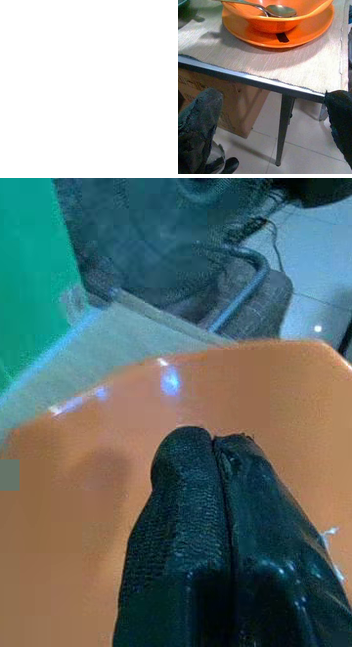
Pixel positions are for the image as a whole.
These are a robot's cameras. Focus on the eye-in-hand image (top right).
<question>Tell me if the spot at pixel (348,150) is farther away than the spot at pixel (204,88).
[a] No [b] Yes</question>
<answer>a</answer>
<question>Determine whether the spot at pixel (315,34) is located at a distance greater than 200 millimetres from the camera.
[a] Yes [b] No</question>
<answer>a</answer>
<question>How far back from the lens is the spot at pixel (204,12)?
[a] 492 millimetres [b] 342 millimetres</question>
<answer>b</answer>
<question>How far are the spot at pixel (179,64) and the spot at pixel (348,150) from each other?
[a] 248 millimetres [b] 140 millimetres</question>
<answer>a</answer>
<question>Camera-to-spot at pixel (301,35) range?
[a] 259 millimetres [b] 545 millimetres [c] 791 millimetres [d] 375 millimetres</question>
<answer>a</answer>
